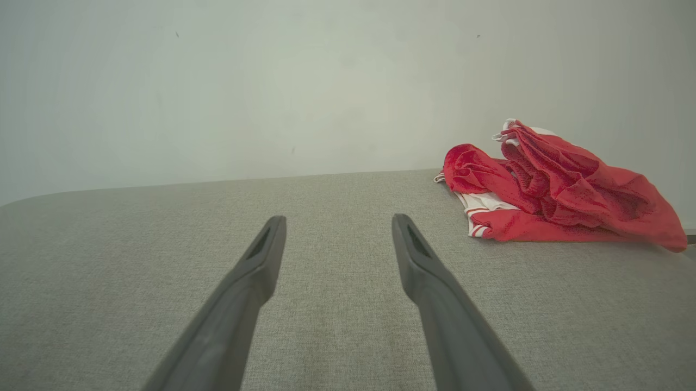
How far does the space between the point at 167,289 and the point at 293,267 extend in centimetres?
11.2

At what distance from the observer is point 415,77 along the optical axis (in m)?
0.54

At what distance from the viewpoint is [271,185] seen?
0.42 meters

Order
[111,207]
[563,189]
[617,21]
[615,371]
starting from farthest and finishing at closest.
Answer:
[617,21], [111,207], [563,189], [615,371]

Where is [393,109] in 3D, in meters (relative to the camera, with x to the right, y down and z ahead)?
(0.094, -0.226, 0.566)

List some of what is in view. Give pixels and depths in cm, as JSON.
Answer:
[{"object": "garment", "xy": [554, 196], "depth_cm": 25.5}]

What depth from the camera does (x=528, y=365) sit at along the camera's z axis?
0.17 m

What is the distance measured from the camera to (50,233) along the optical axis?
31.9cm

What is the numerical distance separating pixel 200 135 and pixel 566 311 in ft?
2.27

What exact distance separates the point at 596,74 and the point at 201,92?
2.683 ft

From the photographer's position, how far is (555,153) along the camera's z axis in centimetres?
27.2

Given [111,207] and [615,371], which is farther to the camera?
[111,207]

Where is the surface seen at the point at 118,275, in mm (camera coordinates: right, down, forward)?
(-222, 58, 250)

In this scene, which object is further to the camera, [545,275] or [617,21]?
[617,21]

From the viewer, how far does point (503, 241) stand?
27.0cm

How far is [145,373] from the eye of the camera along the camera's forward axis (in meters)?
0.17

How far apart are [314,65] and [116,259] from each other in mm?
465

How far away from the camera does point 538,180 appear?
0.28 meters
